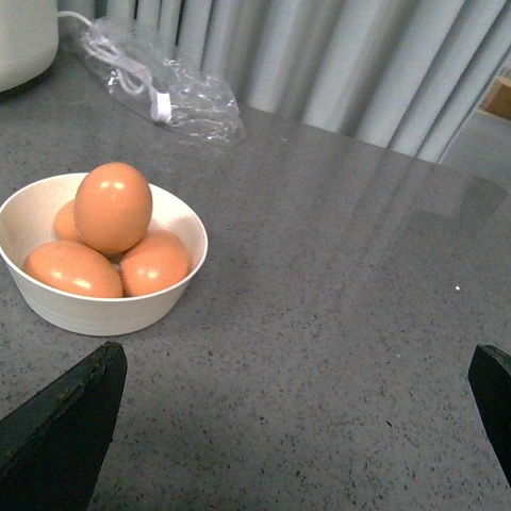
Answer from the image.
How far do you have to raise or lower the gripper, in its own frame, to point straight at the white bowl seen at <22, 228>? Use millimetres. down: 39 mm
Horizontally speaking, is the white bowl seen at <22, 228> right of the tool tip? no
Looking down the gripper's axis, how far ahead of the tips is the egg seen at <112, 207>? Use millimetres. 136 mm
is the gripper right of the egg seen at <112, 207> yes
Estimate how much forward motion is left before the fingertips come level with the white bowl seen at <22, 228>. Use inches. 5.9 in
